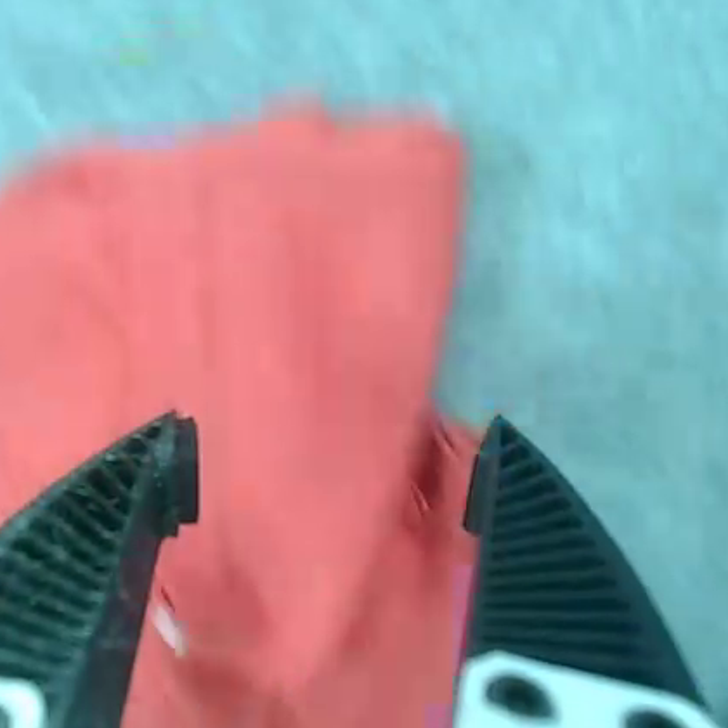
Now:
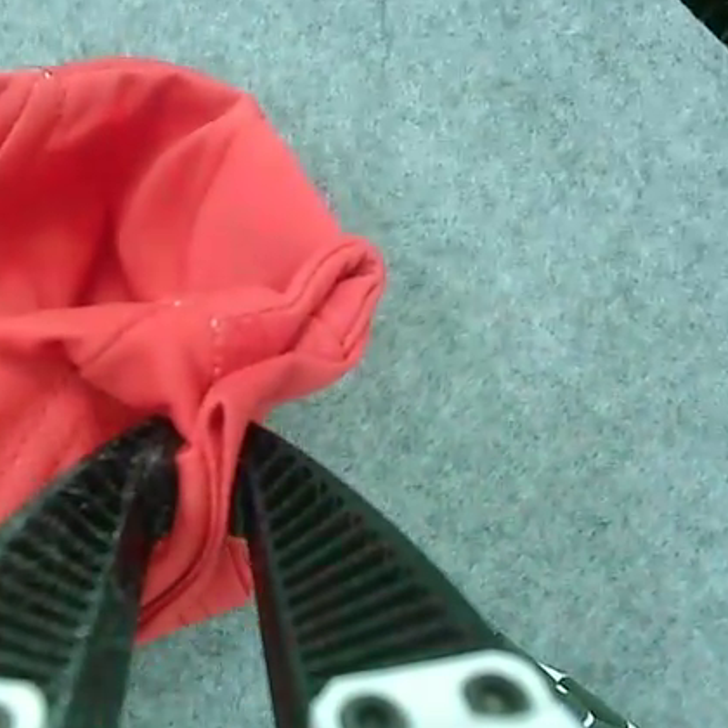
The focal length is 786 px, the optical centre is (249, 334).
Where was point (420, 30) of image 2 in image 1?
out of view
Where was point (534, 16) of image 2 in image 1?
out of view
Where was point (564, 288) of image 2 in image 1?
out of view
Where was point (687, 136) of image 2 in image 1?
out of view
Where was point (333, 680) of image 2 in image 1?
on the gripper
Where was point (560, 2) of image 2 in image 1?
out of view
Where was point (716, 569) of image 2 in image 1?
out of view
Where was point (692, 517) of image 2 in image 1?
out of view
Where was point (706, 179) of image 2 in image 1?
out of view
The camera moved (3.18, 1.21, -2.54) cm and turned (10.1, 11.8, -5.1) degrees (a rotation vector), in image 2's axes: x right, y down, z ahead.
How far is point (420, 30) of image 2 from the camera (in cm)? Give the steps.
In image 1: out of view, so can't triangulate
Depth ~ 25.8 cm
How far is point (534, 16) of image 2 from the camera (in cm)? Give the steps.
In image 1: out of view, so can't triangulate
Depth ~ 26.7 cm
